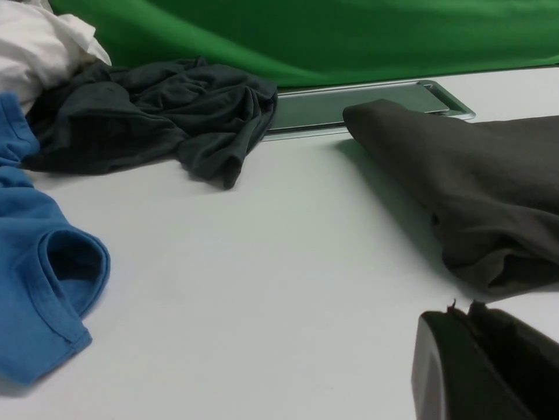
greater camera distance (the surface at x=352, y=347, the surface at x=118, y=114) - The surface at x=118, y=114
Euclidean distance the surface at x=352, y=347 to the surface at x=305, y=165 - 22.1 cm
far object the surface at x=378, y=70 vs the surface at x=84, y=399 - The surface at x=378, y=70
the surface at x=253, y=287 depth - 36.1 cm
